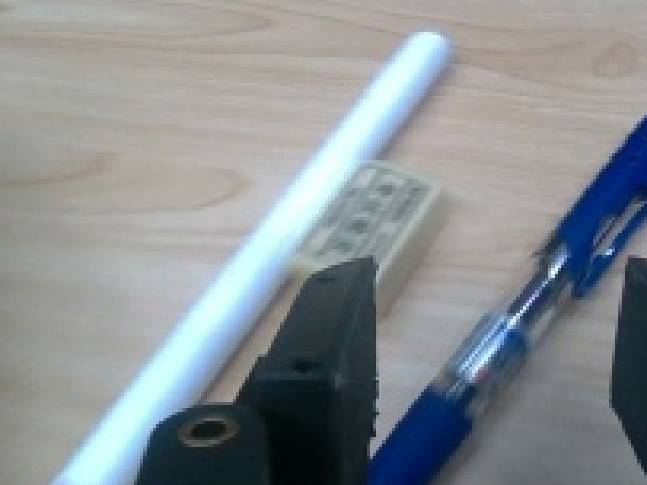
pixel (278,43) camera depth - 22 centimeters
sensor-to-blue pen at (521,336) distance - 13 centimeters
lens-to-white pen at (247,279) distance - 15 centimeters
